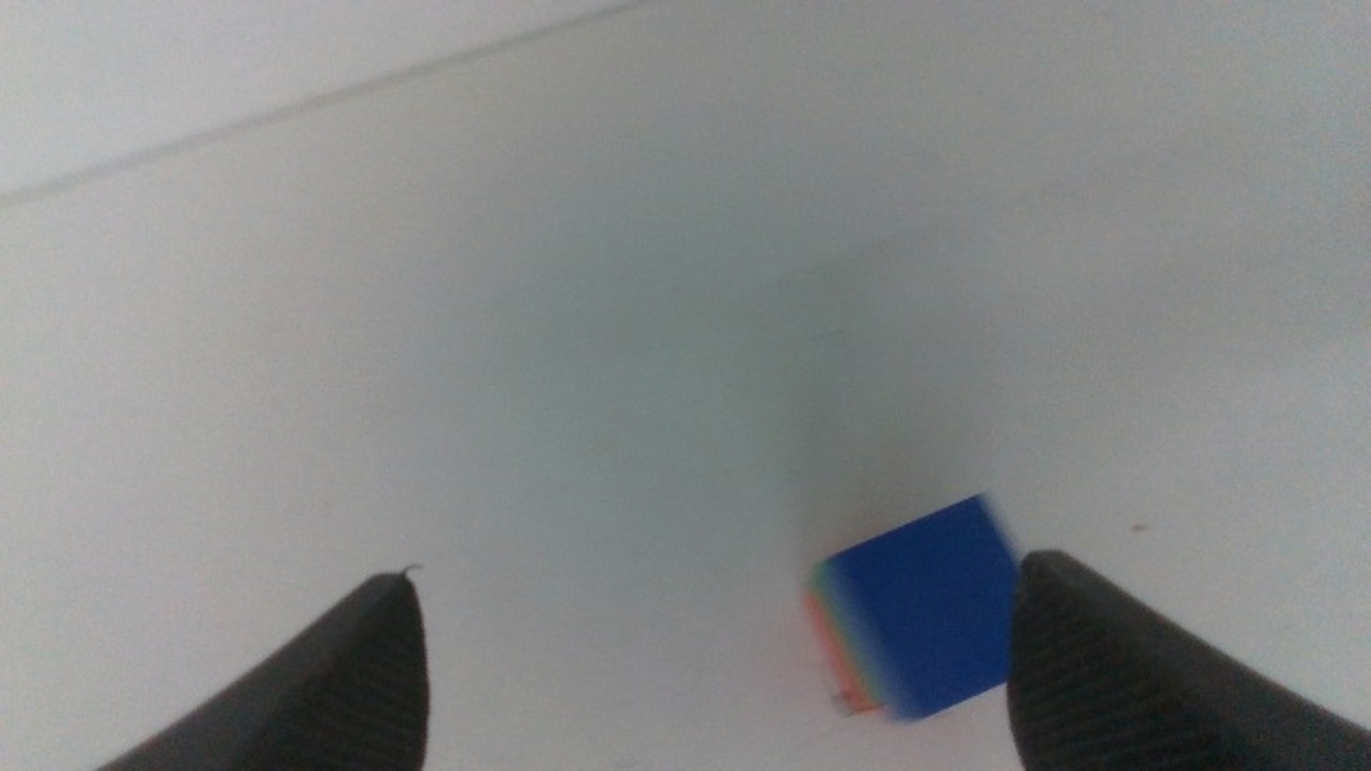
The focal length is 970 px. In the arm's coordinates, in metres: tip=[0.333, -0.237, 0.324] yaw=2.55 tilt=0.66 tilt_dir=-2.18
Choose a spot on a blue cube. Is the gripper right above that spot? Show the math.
Blue cube: pixel (926, 624)
Where the gripper would land: (701, 671)
Gap right in the picture ≈ 0.062 m
Gap up in the picture ≈ 0.009 m
Picture right, in the arm's axes = (cos(yaw), sin(yaw)) = (cos(2.55), sin(2.55)) = (-0.830, 0.558)
Picture up, in the arm's axes = (-sin(yaw), cos(yaw)) = (-0.558, -0.830)
Move = gap right × picture right + gap up × picture up = 0.062 × (-0.830, 0.558) + 0.009 × (-0.558, -0.830) = (-0.056, 0.027) m
Target = tip + move = (0.333, -0.237) + (-0.056, 0.027) = (0.277, -0.210) m
Distance to move = √((-0.056)² + 0.027²) = 0.062 m
Lined up (within 0.02 m)? 0.062 ≥ 0.02, so no
